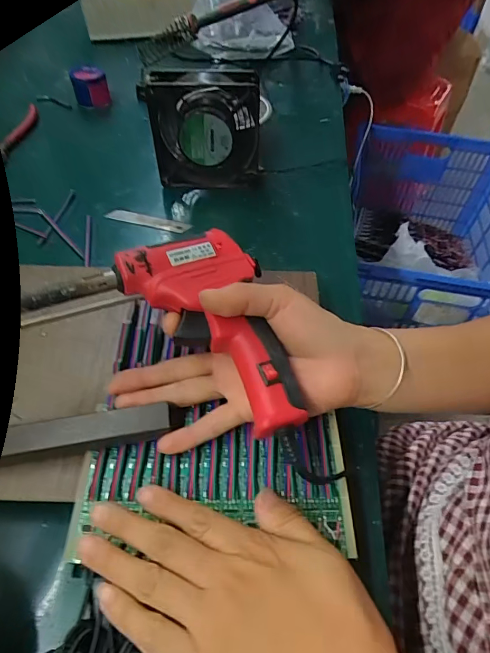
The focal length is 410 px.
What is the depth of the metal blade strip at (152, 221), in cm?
47.8
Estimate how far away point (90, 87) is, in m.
0.618
